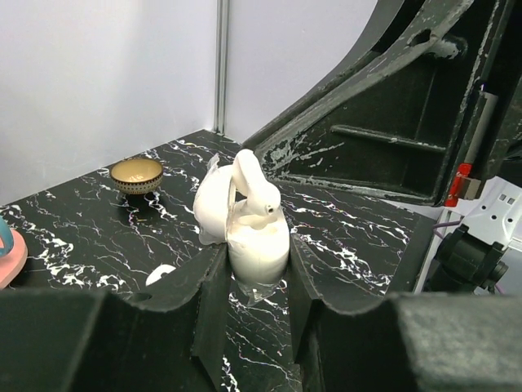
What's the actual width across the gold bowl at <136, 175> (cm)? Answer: 10.5
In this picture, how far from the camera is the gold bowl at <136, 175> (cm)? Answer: 70.3
